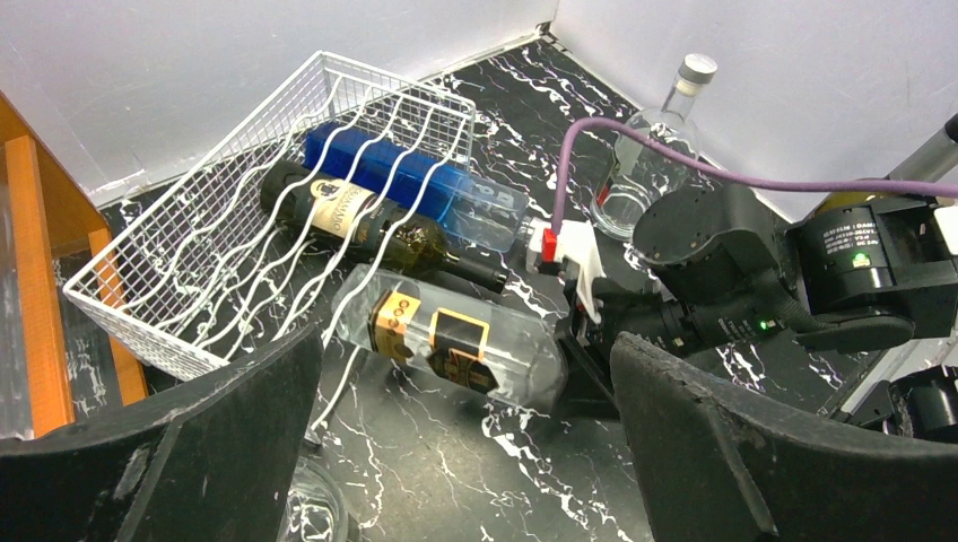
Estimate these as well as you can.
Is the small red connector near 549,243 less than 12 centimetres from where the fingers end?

no

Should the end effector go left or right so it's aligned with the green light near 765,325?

right

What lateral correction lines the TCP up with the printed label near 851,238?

22.2 centimetres right

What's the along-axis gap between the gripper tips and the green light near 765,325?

9.3 centimetres

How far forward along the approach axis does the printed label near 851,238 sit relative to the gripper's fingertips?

11.2 centimetres

